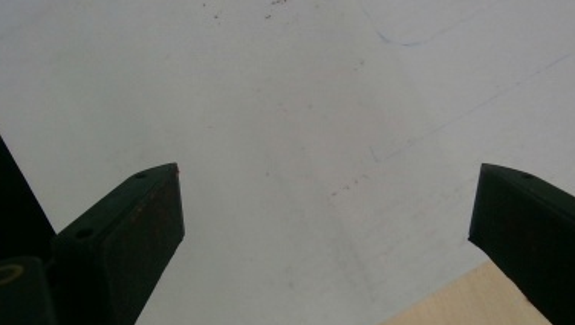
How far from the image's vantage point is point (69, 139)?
257 mm

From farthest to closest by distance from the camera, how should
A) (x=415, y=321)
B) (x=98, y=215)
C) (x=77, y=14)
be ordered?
(x=415, y=321) → (x=77, y=14) → (x=98, y=215)

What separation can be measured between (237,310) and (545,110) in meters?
0.316

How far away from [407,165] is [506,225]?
0.203 m

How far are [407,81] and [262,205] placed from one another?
0.523 feet

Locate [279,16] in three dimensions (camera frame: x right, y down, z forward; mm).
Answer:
(-7, -119, 268)

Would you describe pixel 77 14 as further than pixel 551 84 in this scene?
No

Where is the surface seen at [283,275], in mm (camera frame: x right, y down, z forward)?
(-3, 92, 271)

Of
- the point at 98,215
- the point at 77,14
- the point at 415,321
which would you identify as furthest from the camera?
the point at 415,321

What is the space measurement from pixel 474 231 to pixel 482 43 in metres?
0.253

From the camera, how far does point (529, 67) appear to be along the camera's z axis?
0.286 meters

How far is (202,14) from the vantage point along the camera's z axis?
263 millimetres

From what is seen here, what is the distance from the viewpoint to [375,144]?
10.84 inches

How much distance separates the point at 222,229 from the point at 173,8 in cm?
18.0

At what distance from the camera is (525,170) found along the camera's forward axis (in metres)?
0.287

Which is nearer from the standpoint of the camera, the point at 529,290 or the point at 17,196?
the point at 529,290

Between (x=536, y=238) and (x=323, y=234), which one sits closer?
(x=536, y=238)

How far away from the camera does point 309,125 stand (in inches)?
10.66

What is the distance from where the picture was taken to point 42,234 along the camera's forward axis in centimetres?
25.9

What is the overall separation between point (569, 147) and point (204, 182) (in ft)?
1.053

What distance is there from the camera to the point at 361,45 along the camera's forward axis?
0.897ft

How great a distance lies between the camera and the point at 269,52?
0.878ft

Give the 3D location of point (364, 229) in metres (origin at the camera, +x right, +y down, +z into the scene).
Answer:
(0.064, 0.056, 0.275)
